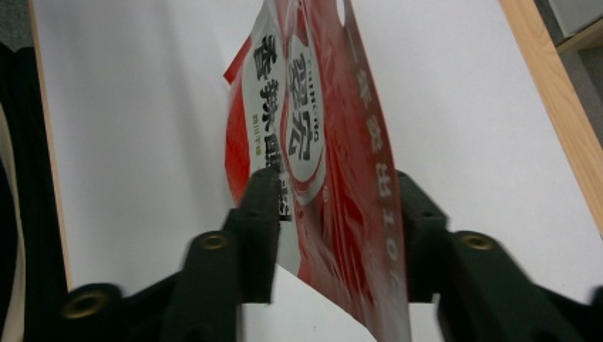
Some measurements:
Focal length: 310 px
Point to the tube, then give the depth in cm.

This image doesn't seem to have a tube in it.

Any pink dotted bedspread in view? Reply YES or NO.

NO

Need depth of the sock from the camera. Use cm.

I can't spot any sock.

